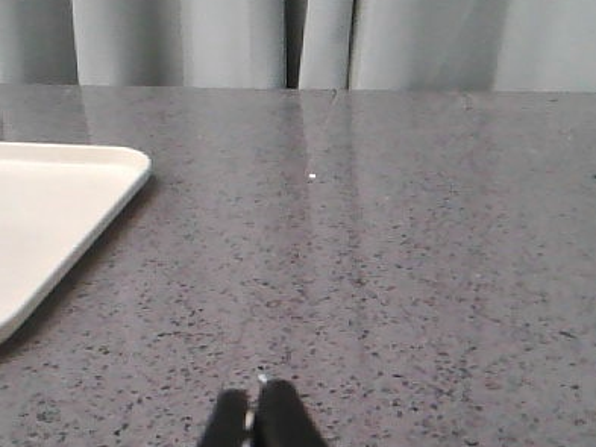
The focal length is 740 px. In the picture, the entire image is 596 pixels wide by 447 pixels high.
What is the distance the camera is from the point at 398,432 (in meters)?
0.240

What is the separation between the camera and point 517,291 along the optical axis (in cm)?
32.1

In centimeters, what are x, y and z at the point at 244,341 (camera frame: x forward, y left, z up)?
(28.6, 2.0, -4.6)

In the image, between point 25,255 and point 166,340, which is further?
point 25,255

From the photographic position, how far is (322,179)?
442 mm

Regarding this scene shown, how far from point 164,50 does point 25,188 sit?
0.282 m

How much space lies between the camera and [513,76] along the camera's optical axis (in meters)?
0.645

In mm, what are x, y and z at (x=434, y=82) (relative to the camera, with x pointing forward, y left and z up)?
(637, -113, 118)

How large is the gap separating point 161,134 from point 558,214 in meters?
0.269

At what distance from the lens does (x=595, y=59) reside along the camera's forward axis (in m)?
0.609

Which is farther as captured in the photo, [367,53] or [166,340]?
[367,53]

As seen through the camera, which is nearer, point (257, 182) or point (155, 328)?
point (155, 328)

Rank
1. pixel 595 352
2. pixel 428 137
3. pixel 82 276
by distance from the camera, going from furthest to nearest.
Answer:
pixel 428 137, pixel 82 276, pixel 595 352

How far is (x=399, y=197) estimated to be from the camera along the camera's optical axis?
41.5 cm

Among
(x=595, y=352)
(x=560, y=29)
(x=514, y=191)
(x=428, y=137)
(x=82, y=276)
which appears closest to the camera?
(x=595, y=352)

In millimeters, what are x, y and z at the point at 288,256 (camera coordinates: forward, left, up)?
(351, 4, -16)

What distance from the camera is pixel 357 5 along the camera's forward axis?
0.606m

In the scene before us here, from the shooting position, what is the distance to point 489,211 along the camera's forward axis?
0.397 m

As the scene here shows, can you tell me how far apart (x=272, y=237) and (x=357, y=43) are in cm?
29.7

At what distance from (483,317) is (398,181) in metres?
0.150

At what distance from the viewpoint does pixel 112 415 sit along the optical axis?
0.805ft

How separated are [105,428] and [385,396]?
95 mm

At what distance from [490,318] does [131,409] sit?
144mm
